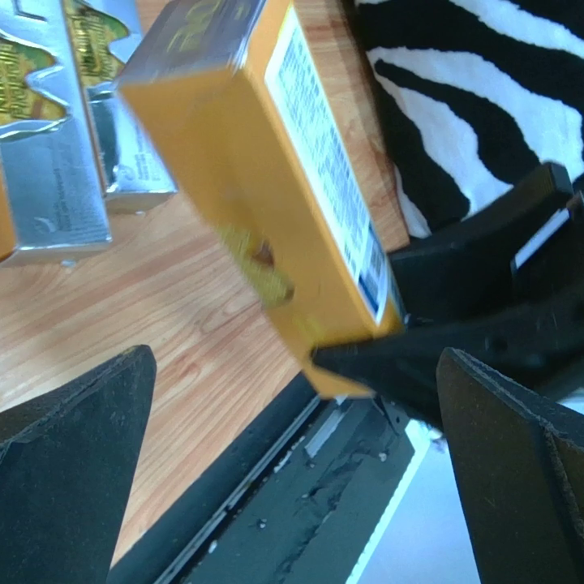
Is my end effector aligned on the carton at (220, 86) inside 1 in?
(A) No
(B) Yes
A

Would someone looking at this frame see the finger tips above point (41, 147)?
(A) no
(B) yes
A

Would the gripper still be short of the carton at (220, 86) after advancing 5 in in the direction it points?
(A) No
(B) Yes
A

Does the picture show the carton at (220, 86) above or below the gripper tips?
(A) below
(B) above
B

